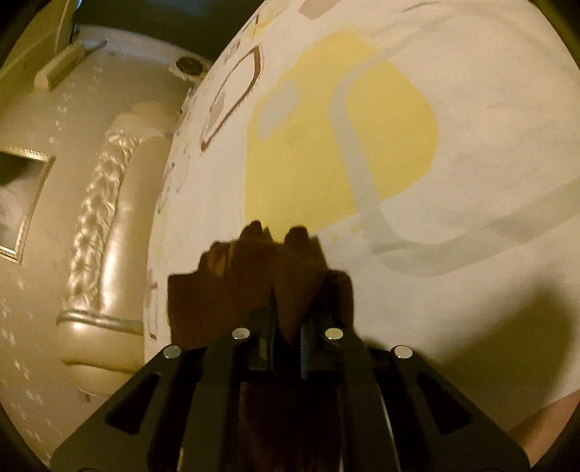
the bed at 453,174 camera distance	3 inches
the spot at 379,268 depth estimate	4 inches
